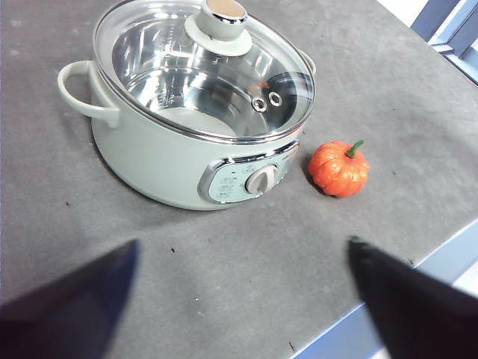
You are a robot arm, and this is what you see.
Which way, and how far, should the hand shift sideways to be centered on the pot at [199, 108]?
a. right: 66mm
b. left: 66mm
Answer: b.
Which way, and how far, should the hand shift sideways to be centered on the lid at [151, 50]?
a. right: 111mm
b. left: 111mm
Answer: b.
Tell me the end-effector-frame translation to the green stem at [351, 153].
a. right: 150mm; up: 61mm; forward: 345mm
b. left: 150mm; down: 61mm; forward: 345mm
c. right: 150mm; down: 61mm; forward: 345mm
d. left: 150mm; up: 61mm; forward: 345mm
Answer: c.
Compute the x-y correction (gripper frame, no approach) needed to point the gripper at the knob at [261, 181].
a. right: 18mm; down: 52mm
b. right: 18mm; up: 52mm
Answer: a.
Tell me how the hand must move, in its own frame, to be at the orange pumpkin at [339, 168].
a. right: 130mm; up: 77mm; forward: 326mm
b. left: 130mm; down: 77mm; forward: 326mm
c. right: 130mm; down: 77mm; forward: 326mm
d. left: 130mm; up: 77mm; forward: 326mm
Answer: c.
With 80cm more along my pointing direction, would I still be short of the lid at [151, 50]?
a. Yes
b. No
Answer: b.
